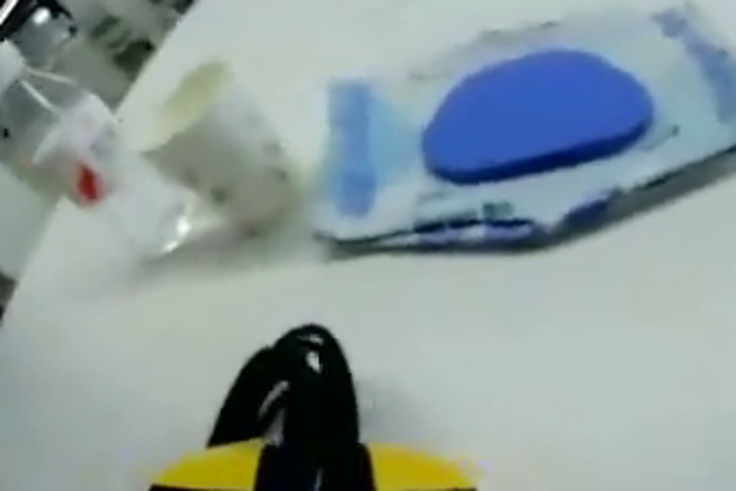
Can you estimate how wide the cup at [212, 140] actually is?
About 5.2 centimetres
